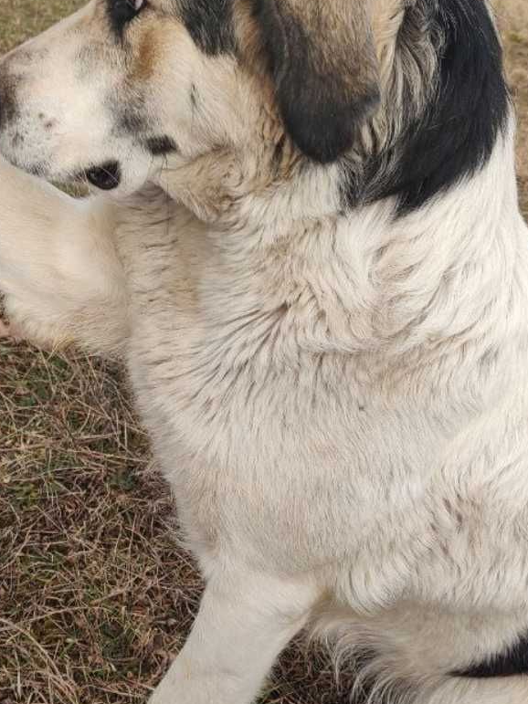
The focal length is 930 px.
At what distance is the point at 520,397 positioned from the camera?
2.04m

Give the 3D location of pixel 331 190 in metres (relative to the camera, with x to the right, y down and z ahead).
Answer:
(0.13, -0.32, 1.83)

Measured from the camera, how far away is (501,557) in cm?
212

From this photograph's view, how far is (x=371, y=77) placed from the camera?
166 centimetres

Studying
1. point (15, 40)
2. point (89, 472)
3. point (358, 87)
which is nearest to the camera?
point (358, 87)

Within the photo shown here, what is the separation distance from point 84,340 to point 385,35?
39.5 inches

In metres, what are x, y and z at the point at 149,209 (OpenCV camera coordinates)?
(-0.26, -0.32, 2.07)

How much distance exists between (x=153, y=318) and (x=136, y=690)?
1099mm

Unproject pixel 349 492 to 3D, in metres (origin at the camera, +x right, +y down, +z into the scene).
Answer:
(0.17, 0.29, 1.91)

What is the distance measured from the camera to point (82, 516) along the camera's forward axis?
2986 mm

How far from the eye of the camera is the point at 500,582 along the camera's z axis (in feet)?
7.02

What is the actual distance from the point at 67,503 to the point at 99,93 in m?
1.56

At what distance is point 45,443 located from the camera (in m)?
3.21

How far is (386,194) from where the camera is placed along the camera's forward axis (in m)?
1.83

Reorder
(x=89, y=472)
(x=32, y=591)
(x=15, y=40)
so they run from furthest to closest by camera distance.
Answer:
(x=15, y=40), (x=89, y=472), (x=32, y=591)

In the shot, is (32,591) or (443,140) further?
(32,591)

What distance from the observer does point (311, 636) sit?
94.9 inches

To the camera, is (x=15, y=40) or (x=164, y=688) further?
(x=15, y=40)

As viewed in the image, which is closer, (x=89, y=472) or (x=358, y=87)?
(x=358, y=87)

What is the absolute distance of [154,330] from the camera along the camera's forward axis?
2066mm

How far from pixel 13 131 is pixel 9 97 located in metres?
0.07

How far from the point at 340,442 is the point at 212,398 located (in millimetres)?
285

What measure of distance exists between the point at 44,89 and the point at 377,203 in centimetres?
72
